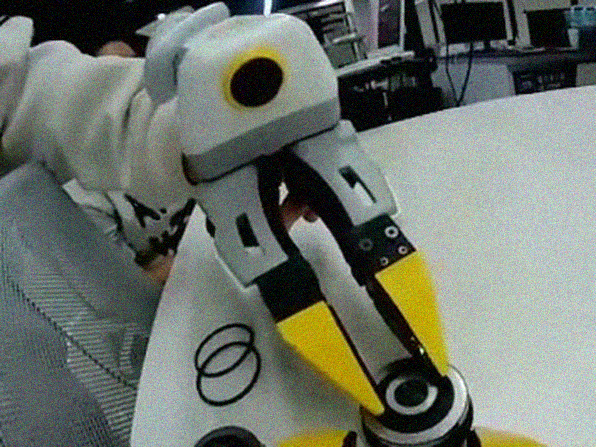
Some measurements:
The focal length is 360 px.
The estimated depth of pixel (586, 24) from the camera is 61.0 inches.
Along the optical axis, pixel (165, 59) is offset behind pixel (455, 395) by 1.5 inches.
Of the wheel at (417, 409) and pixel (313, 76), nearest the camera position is the wheel at (417, 409).
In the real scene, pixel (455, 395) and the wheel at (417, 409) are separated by 0.6 inches, point to point.
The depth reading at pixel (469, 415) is 4.1 inches.
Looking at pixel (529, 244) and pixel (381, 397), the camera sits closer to pixel (381, 397).
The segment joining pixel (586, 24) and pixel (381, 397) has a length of 107.9 inches.
